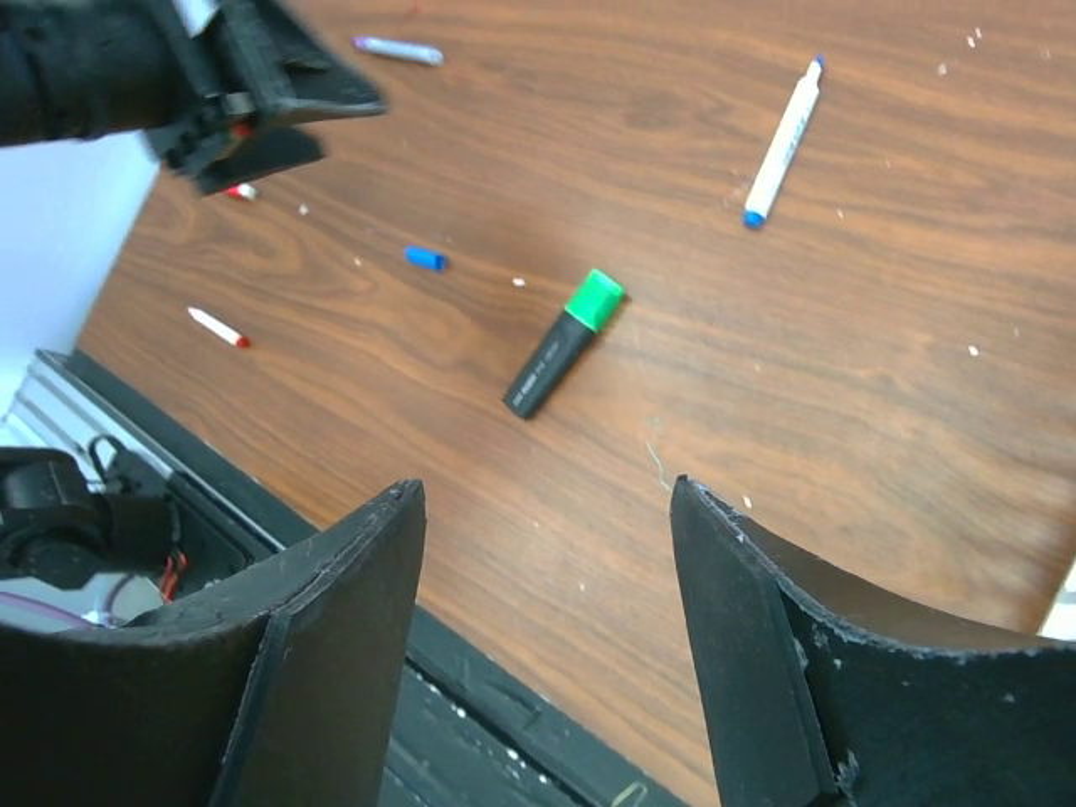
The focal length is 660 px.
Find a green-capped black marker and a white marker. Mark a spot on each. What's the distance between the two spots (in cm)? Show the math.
Green-capped black marker: pixel (599, 293), depth ≈ 41.7 cm
White marker: pixel (804, 96), depth ≈ 39.9 cm
Offset across the image ≈ 17.1 cm
Depth offset = 41.7 - 39.9 = 1.8 cm
Distance = √(offset across the image² + depth offset²) = √(17.1² + 1.8²) = 17.2 cm
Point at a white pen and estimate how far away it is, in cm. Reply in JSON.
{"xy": [409, 51], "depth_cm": 54.1}
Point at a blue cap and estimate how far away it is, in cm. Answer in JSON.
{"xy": [421, 256], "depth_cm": 49.1}
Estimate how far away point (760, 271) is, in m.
0.395
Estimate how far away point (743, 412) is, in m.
0.383
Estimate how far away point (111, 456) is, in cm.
60.6
